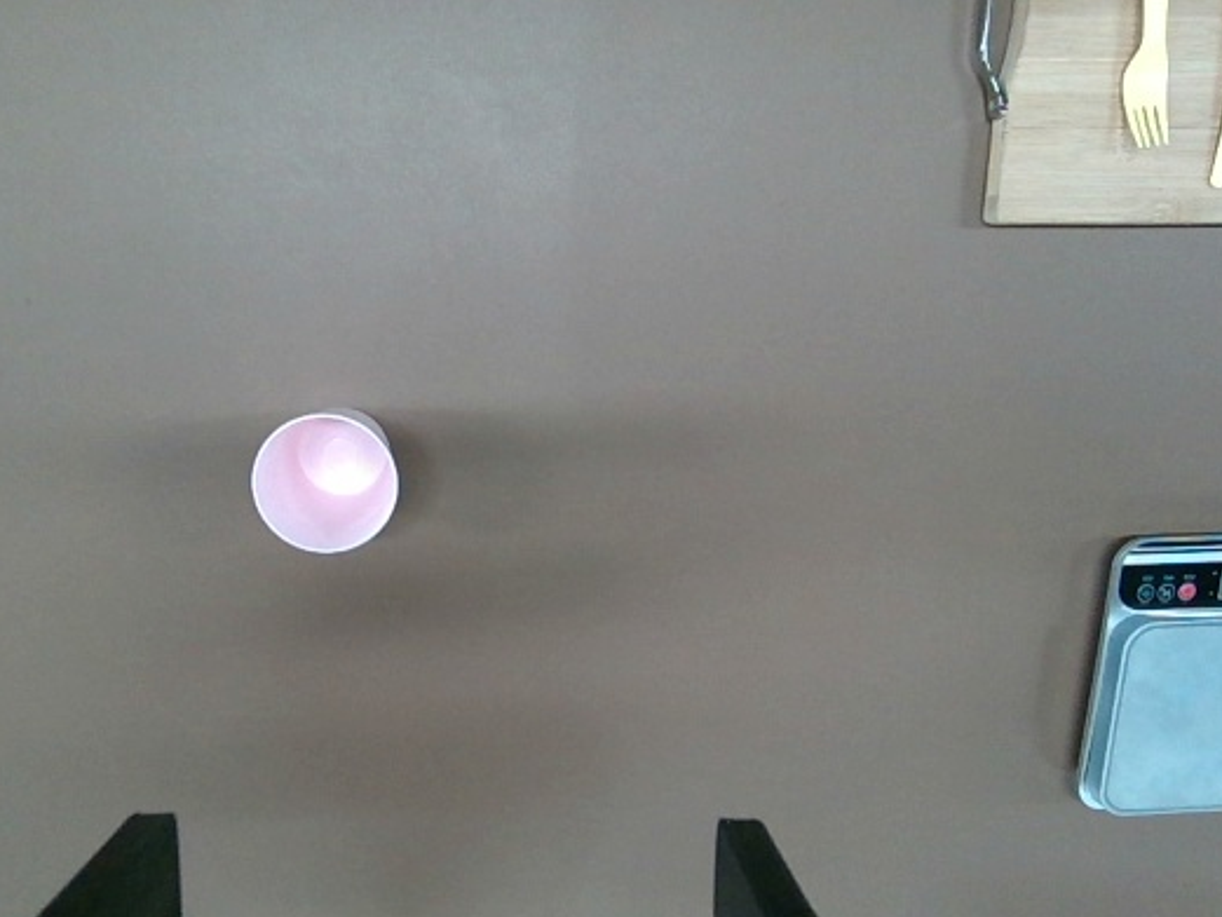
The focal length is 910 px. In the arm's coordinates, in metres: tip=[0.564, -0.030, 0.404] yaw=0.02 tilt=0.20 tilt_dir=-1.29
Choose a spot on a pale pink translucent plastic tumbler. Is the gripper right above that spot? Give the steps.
Pale pink translucent plastic tumbler: at (322, 472)
Spot straight below the gripper: (454, 410)
Error right in the image ≈ -0.082 m
Error up in the image ≈ -0.034 m
Image right, in the arm's axes = (cos(yaw), sin(yaw)) = (cos(0.02), sin(0.02)) = (1.000, 0.020)
Image up, in the arm's axes = (-sin(yaw), cos(yaw)) = (-0.020, 1.000)
Move = error right × image right + error up × image up = -0.082 × (1.000, 0.020) + (-0.034) × (-0.020, 1.000) = (-0.081, -0.036) m
Target = tip + move = (0.564, -0.030) + (-0.081, -0.036) = (0.483, -0.066) m
Length of the move = √((-0.081)² + (-0.036)²) = 0.089 m
Lined up (within 0.02 m)? 0.089 ≥ 0.02, so no
